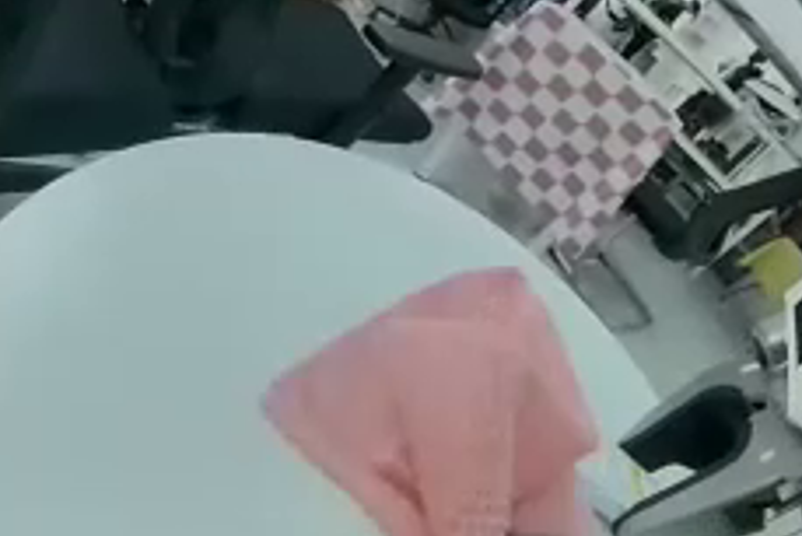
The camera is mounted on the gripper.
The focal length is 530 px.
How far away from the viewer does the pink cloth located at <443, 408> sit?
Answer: 0.094 meters
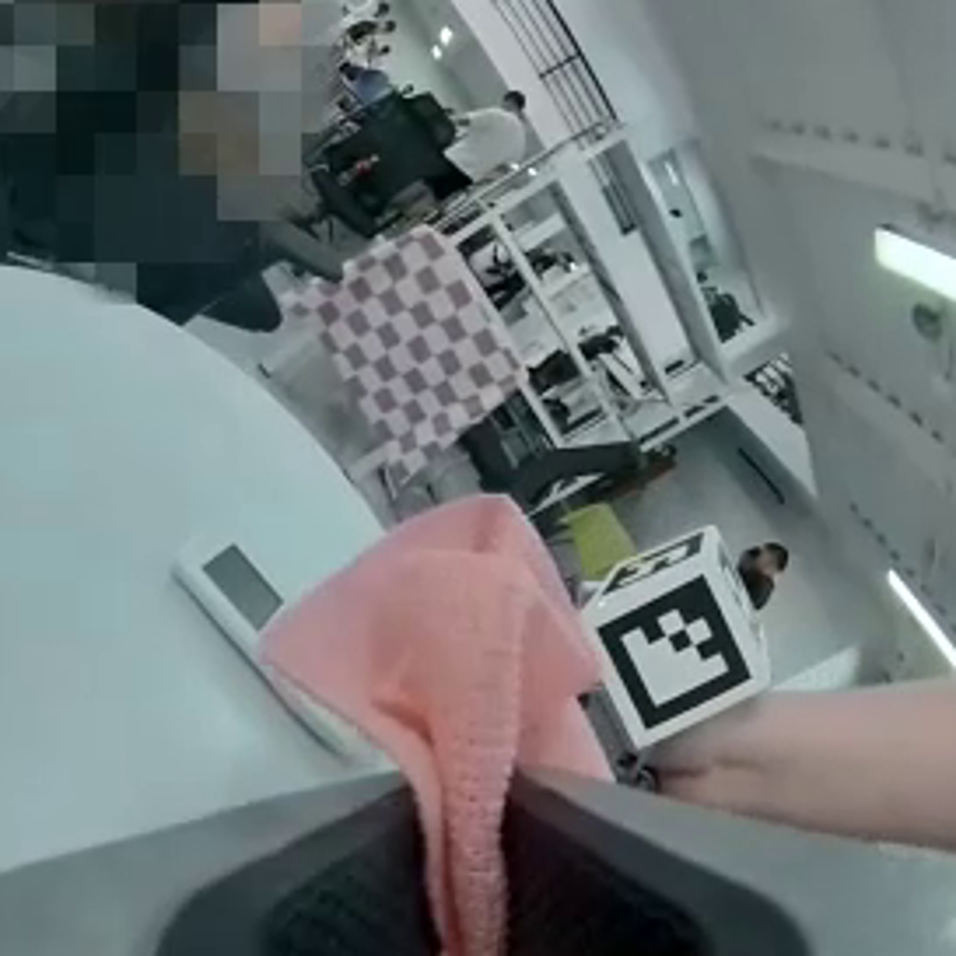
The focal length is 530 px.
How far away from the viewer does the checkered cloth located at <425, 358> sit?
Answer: 1.791 meters
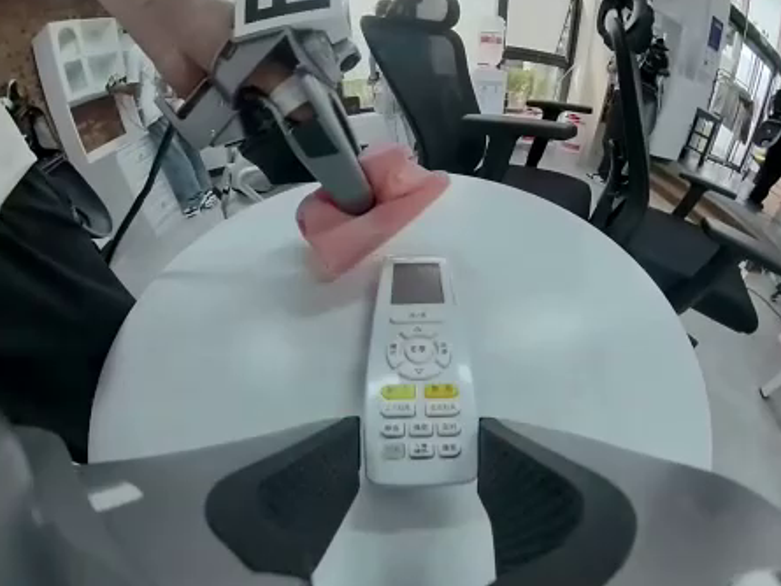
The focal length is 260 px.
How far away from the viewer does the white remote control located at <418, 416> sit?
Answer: 0.112 meters
